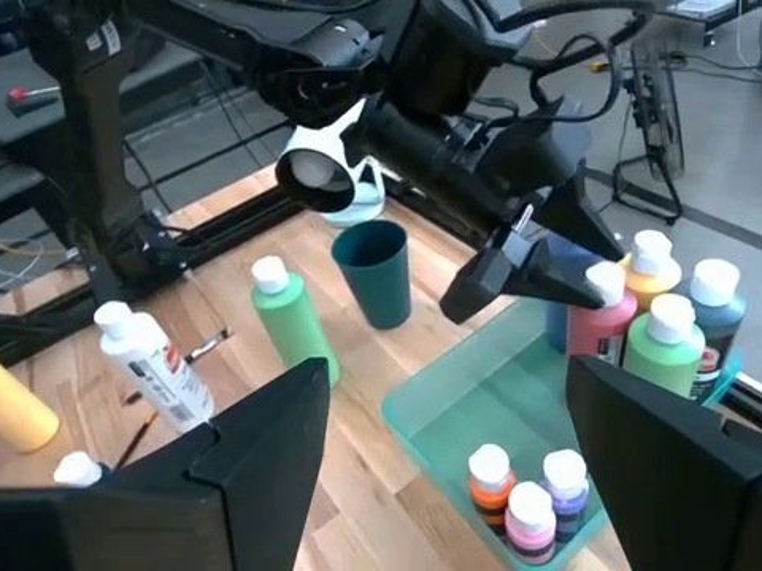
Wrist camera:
### If something struck the small lilac bottle seen at [565, 482] on its left as seen in the photo, would the small lilac bottle seen at [565, 482] move toward the edge or the middle of the frame?
the edge

### If you kept only the pixel columns with index above width / 2, would the pink bottle seen at [597, 327] still be visible?
yes

### Turn this picture through a half turn: is the pink bottle seen at [597, 327] then on the left or right of it?
left

### Does the right side of the frame lie nearer to the small lilac bottle seen at [565, 482] than the left side does?
yes

